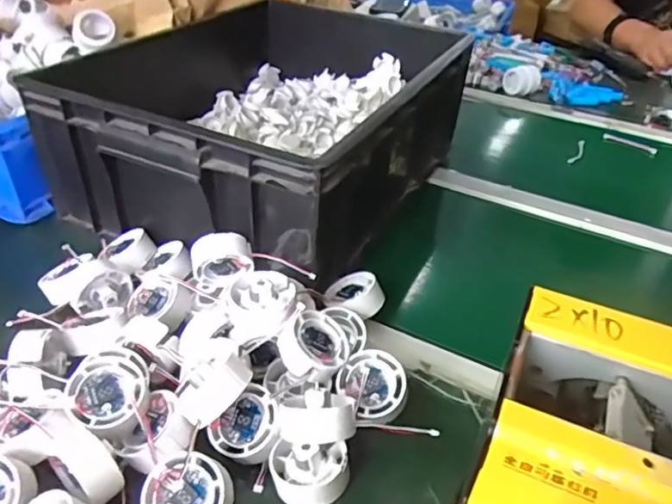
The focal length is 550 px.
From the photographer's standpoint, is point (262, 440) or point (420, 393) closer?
point (262, 440)

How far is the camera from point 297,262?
503mm

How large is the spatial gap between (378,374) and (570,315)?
16.1cm

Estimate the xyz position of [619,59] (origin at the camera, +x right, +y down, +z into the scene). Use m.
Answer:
(0.603, -0.408, 1.184)

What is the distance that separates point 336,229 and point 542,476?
30.6cm

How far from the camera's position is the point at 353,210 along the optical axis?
558mm

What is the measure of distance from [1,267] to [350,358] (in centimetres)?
41.7

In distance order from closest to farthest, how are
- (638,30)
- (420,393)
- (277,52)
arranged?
(420,393) < (277,52) < (638,30)

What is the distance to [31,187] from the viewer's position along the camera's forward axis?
0.620m

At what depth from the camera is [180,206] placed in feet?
1.870

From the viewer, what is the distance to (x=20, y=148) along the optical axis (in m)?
0.583

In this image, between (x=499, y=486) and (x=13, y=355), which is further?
(x=13, y=355)

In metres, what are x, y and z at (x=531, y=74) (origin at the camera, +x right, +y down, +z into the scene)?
(0.361, -0.328, 1.028)

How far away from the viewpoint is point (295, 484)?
374 mm

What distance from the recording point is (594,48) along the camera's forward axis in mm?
1266

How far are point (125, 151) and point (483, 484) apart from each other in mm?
403

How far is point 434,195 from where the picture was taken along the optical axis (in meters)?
0.805

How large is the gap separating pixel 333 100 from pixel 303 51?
0.347 feet

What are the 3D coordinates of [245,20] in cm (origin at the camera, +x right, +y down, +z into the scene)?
(-14.1, -36.1, 86.4)

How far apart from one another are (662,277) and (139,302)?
0.972m

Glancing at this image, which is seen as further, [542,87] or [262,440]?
[542,87]

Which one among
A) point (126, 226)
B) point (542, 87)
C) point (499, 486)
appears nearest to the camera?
point (499, 486)

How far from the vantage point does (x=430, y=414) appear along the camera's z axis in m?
0.449
